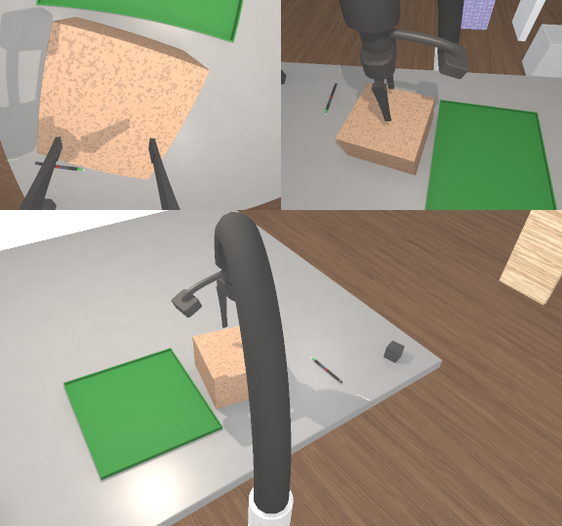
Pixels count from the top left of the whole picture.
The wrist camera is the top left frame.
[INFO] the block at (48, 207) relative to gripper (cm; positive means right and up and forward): -18.4, -37.3, +12.6
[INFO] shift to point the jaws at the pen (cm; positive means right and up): -11.1, -20.3
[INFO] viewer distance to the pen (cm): 36.3
